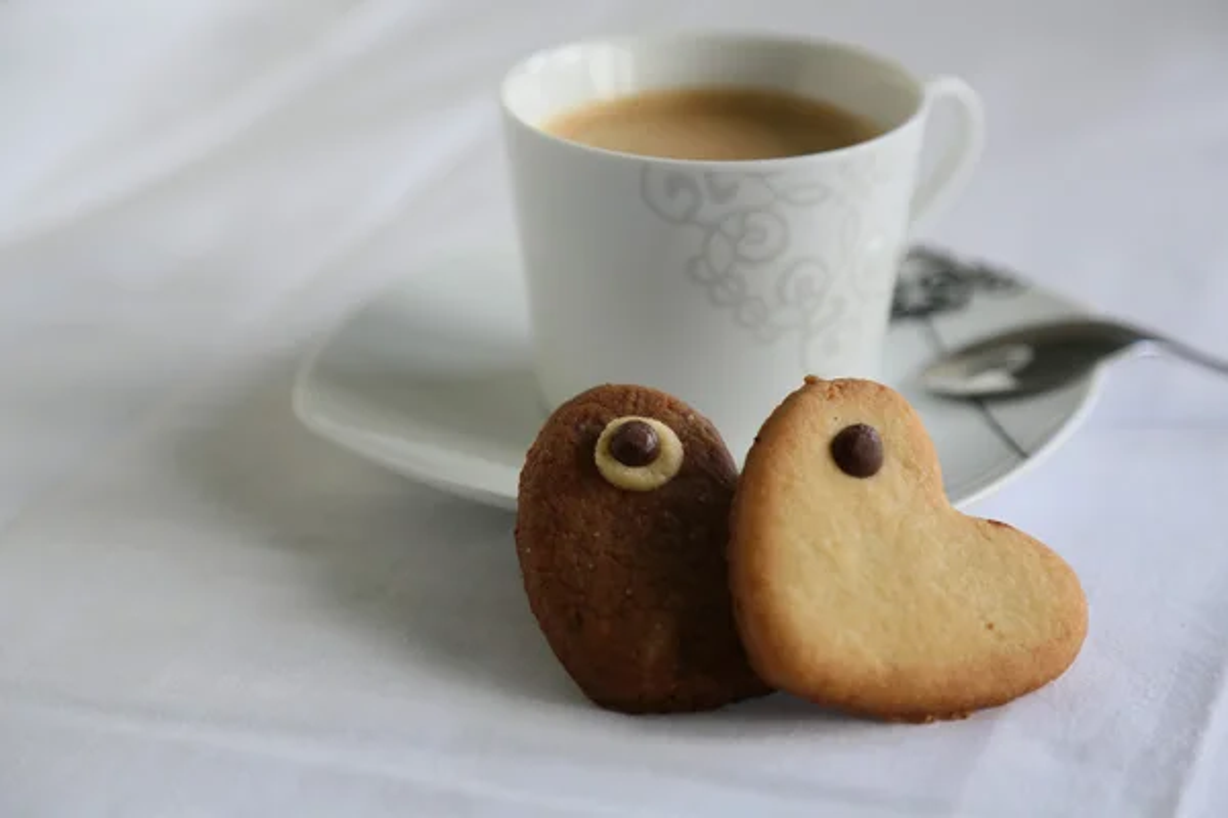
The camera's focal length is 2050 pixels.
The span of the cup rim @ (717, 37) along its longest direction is 3.3 in.
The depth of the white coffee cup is 14.1 in.
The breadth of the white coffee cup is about 3.3 in.
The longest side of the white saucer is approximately 6.1 in.
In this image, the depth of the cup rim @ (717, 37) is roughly 16.4 in.
